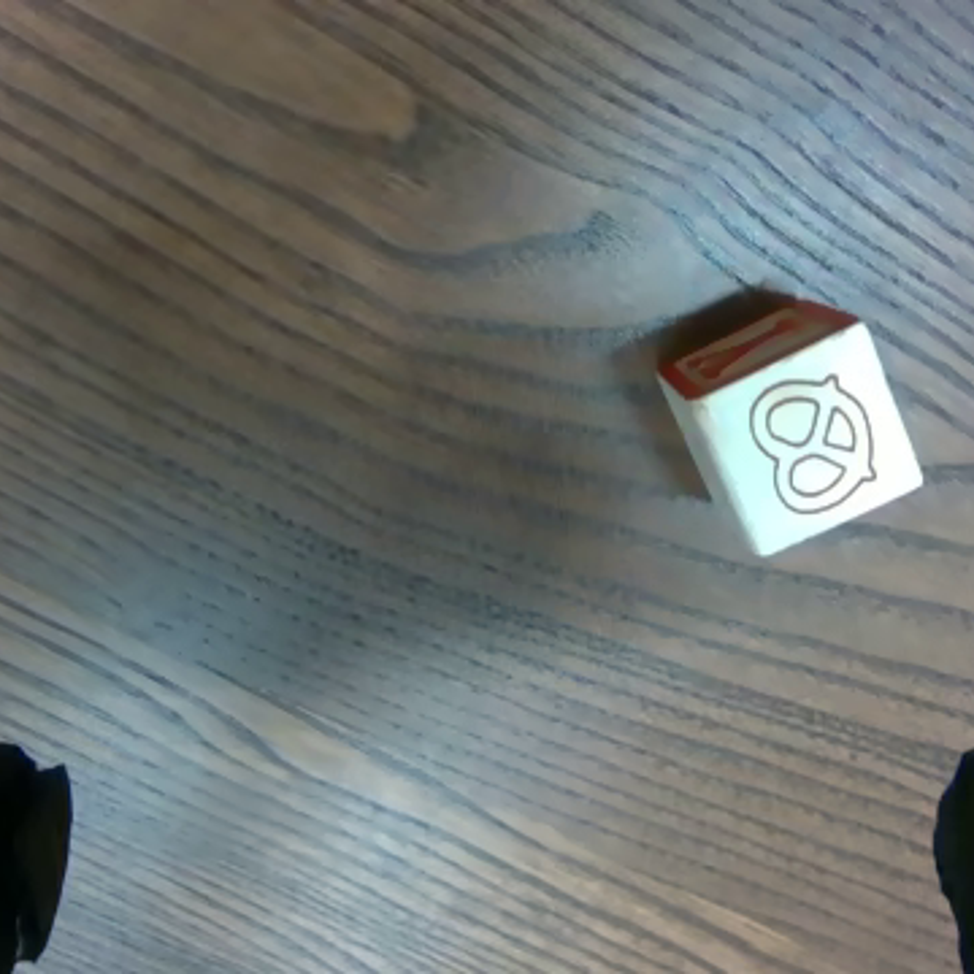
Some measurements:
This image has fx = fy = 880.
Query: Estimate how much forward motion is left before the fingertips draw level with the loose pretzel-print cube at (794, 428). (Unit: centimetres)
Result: around 5.9 centimetres
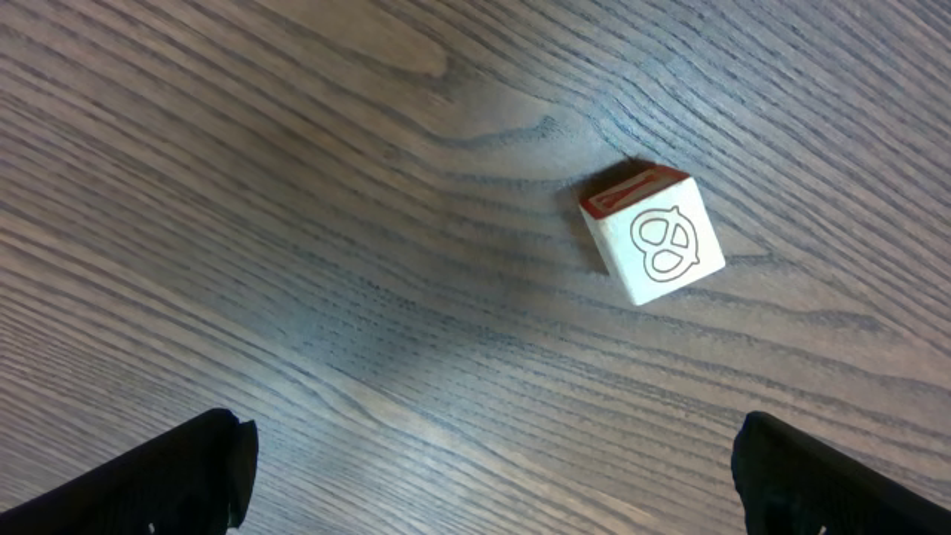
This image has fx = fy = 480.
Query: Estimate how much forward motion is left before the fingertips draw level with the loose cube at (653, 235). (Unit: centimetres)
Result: around 6.0 centimetres
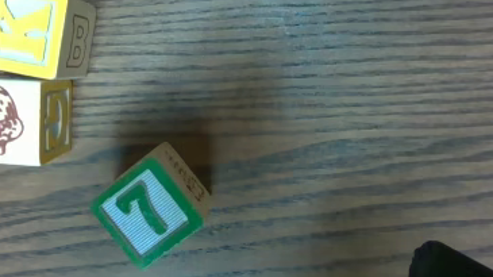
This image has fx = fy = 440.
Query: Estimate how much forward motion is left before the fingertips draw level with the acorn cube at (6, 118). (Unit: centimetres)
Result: around 6.2 centimetres
